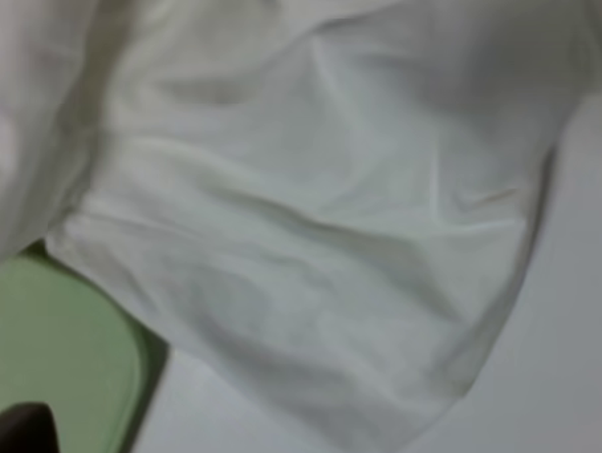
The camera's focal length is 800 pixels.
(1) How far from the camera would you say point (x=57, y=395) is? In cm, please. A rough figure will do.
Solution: 31 cm
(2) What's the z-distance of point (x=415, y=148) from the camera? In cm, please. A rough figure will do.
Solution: 27 cm
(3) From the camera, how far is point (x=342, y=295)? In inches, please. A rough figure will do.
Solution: 11 in
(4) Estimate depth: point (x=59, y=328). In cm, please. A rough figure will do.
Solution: 31 cm
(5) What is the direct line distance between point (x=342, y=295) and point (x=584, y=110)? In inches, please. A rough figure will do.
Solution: 4 in
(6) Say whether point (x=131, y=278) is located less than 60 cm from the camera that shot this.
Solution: Yes
